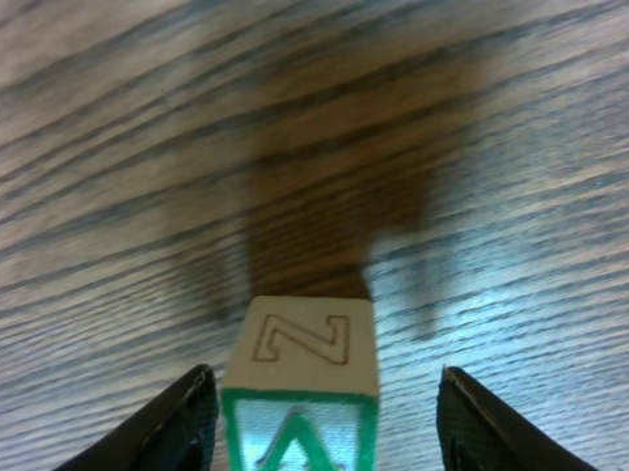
Please report the distance between the lens and point <143, 56>.
A: 4.6in B: 2.3in C: 1.7in D: 3.3in
D

distance camera point <451, 106>
A: 2.1in B: 5.0in C: 3.2in
C

Calculate the distance from point <451, 106> to point <359, 401>.
A: 2.3in B: 4.6in
A

Tell me the distance from the viewpoint to point <282, 88>.
A: 3.3in B: 1.8in
A

Distance between point <143, 56> and point <5, 382> please
A: 4.1in B: 8.0in C: 15.7in
A

Tell me the distance from the viewpoint to point <359, 401>.
A: 1.5in B: 3.0in
B

Please report the distance between the lens and point <5, 382>.
A: 3.0in B: 4.9in C: 1.9in D: 7.9in
B

